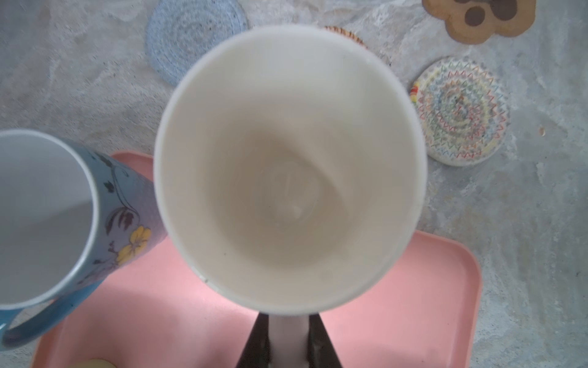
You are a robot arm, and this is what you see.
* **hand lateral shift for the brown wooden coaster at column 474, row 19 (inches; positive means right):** 8
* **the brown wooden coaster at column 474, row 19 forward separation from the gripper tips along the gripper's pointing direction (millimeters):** 213
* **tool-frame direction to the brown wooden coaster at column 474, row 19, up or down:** up
